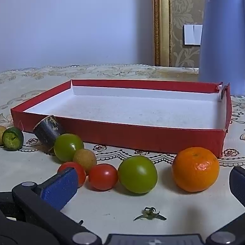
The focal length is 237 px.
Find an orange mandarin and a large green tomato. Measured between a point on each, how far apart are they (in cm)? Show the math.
Orange mandarin: pixel (196, 169), depth ≈ 19.4 cm
Large green tomato: pixel (137, 174), depth ≈ 19.5 cm
Gap across the image ≈ 5.0 cm
Depth gap = 19.5 − 19.4 = 0.1 cm
Total distance = √(gap across the image² + depth gap²) = √(5.0² + 0.1²) = 5.0 cm
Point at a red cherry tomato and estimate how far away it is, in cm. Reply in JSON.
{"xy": [102, 177], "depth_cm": 20.3}
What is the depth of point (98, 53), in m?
1.101
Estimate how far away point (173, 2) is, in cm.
94.3
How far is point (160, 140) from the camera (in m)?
0.265
